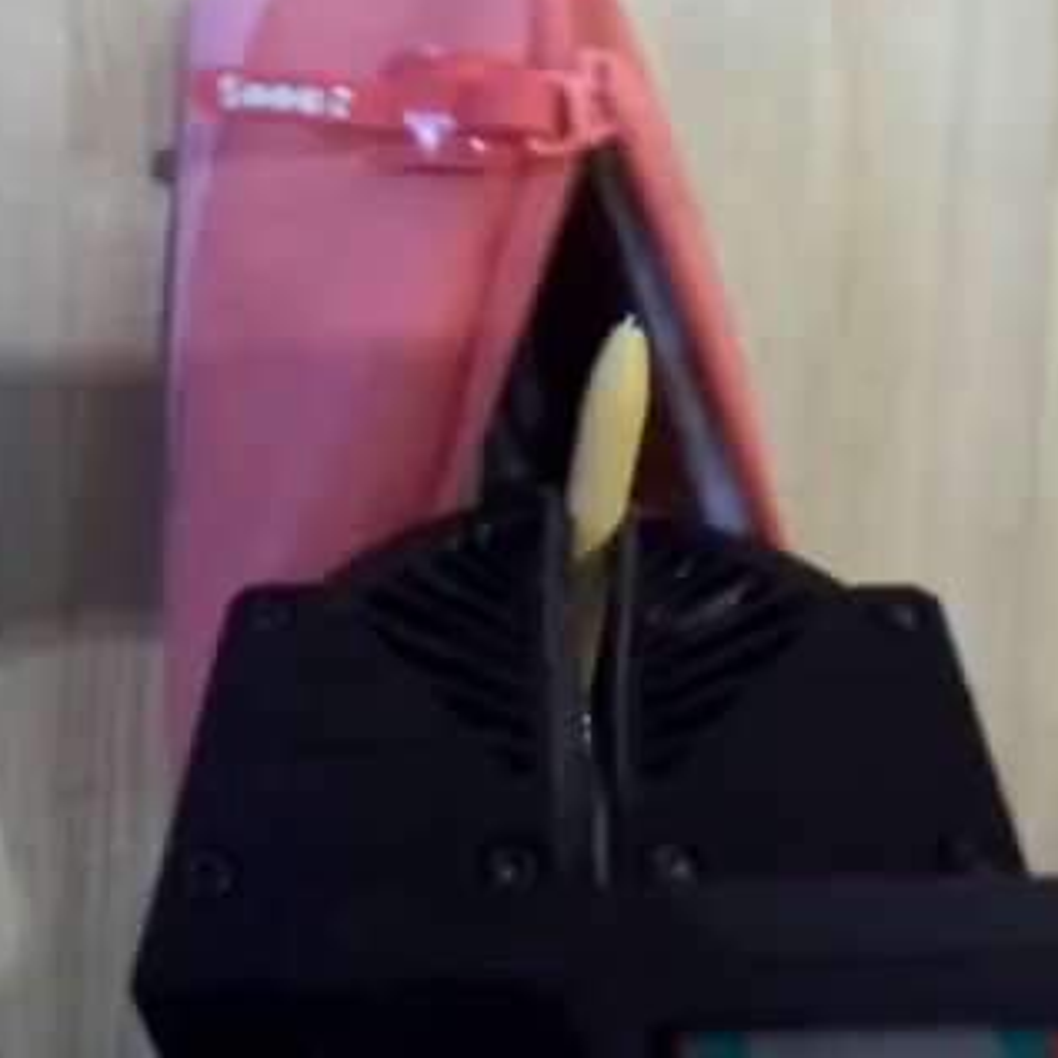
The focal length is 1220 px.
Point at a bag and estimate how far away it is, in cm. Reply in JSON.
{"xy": [435, 208], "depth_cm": 19.0}
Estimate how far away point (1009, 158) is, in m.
0.355
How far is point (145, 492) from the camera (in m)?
0.254
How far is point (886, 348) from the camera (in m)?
0.340
